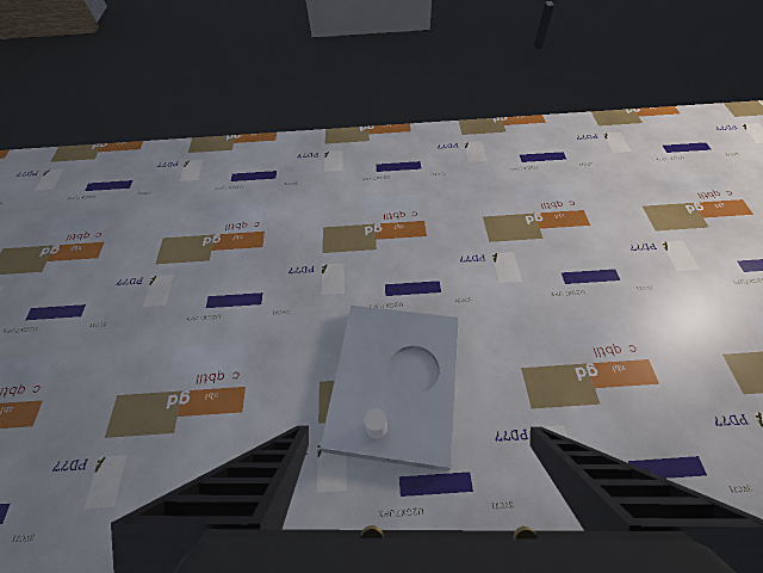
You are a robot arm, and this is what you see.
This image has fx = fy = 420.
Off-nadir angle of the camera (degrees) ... 33°
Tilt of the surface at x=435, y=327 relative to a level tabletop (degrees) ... 0°
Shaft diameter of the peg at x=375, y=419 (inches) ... 0.5 inches
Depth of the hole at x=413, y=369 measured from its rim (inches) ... 0.2 inches
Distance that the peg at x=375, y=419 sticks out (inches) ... 0.8 inches
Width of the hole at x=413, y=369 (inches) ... 1.4 inches
